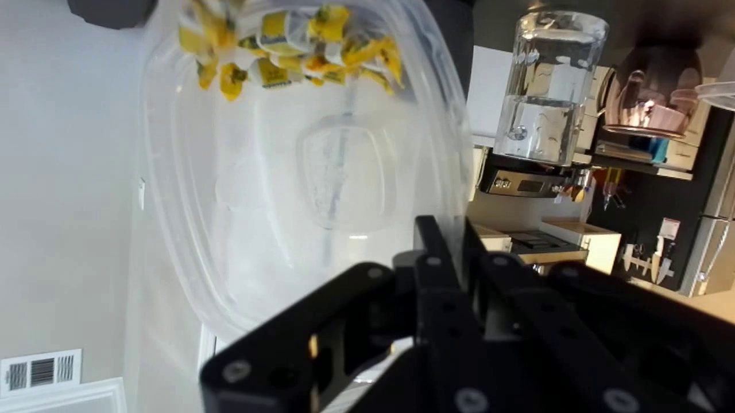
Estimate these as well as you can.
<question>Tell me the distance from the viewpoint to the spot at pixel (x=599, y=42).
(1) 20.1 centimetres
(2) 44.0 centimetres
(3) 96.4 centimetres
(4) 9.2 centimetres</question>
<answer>(2)</answer>
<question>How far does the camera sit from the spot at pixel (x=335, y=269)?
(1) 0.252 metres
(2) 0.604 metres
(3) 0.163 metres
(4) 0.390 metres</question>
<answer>(1)</answer>
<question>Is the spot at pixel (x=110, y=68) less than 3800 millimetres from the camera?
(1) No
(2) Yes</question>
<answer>(2)</answer>
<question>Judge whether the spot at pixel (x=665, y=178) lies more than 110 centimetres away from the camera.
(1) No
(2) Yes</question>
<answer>(2)</answer>
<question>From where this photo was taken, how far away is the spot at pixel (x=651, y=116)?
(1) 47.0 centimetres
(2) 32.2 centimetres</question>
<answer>(1)</answer>
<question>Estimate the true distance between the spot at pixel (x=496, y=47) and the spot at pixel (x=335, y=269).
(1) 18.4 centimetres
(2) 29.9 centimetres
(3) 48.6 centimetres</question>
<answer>(3)</answer>
